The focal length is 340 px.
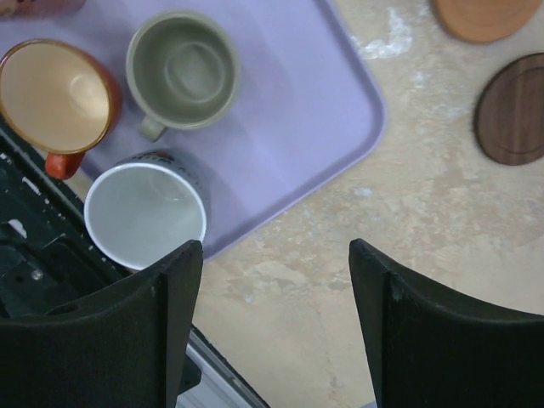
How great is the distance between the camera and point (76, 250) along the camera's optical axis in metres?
0.288

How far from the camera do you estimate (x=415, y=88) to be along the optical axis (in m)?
0.265

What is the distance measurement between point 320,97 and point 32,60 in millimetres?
188

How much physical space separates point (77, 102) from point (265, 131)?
5.42 inches

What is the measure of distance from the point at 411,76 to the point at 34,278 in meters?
0.362

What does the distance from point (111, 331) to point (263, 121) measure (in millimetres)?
218

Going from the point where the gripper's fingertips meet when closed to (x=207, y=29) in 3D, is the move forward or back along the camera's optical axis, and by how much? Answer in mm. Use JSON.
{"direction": "forward", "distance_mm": 47}

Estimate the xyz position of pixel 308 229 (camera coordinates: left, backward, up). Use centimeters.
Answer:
(-2.8, -30.4, -1.9)

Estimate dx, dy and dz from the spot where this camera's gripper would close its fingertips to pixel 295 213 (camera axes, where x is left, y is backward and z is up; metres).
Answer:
(-0.017, -0.148, 0.011)

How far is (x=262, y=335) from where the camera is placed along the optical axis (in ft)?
1.132

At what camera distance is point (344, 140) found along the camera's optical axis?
0.896 feet

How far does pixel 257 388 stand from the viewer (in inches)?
14.65

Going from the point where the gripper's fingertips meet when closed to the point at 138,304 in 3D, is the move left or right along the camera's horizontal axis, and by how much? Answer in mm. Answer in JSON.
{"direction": "left", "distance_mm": 33}

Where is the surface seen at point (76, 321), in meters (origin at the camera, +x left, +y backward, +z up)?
(0.035, -0.058, -0.020)

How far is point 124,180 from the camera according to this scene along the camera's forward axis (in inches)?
8.33

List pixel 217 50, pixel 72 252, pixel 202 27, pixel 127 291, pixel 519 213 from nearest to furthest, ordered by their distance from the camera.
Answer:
pixel 127 291 → pixel 202 27 → pixel 217 50 → pixel 72 252 → pixel 519 213

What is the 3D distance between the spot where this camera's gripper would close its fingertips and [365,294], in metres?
0.047

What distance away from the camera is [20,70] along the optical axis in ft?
0.633

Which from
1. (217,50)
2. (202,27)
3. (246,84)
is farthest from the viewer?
(246,84)

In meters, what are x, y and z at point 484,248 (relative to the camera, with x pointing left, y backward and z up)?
(-0.205, -0.327, -0.040)

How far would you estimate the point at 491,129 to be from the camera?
27.7cm

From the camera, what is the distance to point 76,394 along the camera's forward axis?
61mm

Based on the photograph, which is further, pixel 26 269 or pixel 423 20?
pixel 26 269

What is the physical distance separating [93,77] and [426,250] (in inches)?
12.52

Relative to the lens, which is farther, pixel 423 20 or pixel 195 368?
pixel 195 368

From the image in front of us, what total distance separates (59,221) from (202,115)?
163 mm
